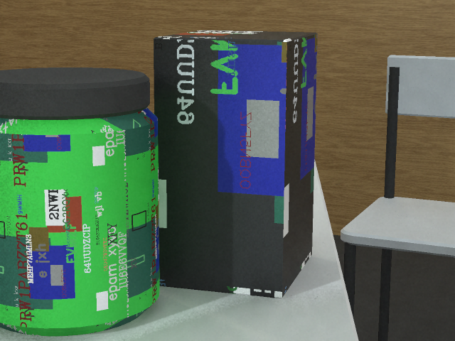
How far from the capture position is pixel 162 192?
0.438 meters

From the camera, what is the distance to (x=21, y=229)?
0.369 metres

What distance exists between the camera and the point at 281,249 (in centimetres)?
42.6

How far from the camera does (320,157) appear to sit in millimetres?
3735

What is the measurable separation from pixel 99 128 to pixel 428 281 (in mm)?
2946

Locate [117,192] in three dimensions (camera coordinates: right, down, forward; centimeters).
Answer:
(-4.6, 0.9, 37.6)

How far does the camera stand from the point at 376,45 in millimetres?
3553

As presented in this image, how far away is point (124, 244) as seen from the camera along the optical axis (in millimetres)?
383

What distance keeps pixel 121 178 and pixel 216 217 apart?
0.071 m

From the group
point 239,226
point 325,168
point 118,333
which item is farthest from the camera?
point 325,168

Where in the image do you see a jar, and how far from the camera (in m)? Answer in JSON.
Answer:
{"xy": [77, 199], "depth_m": 0.367}

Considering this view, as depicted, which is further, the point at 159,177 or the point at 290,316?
the point at 159,177

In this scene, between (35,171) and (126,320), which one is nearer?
(35,171)

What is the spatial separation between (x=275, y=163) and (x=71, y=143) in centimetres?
10.3

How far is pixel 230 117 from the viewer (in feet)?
1.378

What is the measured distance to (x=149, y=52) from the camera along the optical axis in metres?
3.969

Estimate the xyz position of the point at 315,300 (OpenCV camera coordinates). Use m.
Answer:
(0.042, 0.063, 0.430)

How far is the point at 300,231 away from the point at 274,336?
0.294 ft
